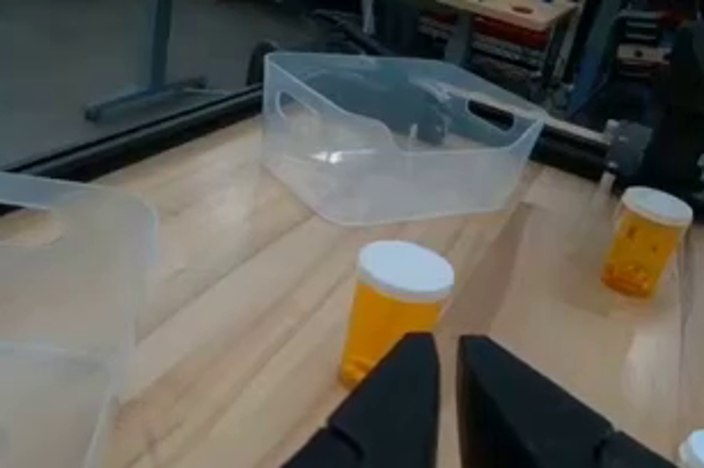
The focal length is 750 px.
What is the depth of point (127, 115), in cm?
272.7
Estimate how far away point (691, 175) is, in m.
0.686
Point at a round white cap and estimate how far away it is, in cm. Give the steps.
Position in the image: (659, 205)
Edges: (624, 190), (691, 221)
Size in pixels = sqrt((691 - 624)^2 + (221 - 190)^2) = 74 px
Physical size: about 4.7 cm
Distance = focal length * physical size / size in pixels = 750 * 4.7 / 74 = 47.6 cm
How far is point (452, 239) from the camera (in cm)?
53.1
